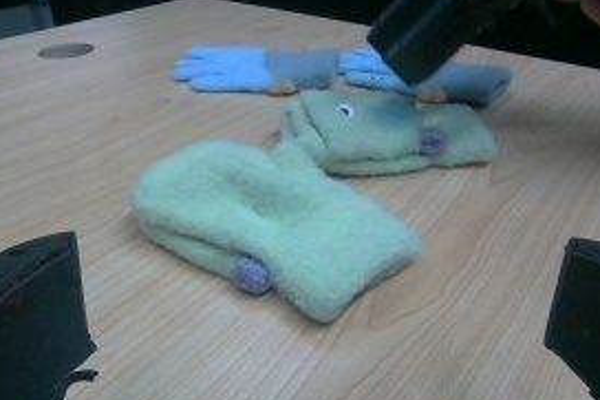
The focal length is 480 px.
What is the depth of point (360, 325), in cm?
17.2
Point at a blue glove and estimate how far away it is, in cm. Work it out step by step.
Location: (234, 67)
Edge pixels: (175, 67), (336, 72)
Size in pixels = √((336 − 175)² + (72 − 67)²) = 161 px
Real size ≈ 12.7 cm
Depth = focal length × real size ÷ size in pixels = 480 × 12.7 ÷ 161 = 37.9 cm
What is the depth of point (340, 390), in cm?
15.0
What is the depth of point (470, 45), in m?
0.49
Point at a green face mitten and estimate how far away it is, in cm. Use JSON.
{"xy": [237, 206], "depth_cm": 19.7}
